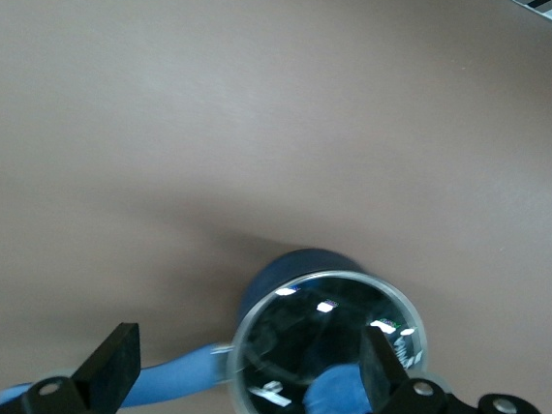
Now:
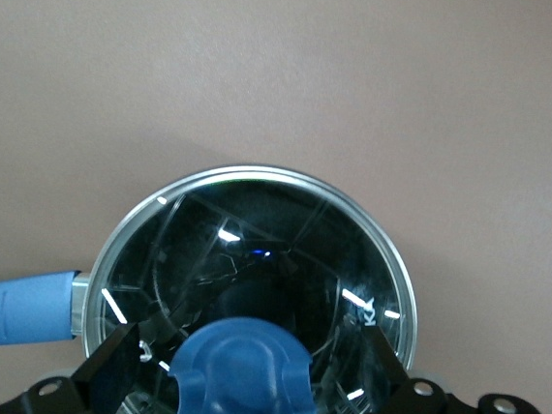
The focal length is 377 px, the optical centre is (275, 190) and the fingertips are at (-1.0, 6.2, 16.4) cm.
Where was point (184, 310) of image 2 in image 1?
[288, 357]
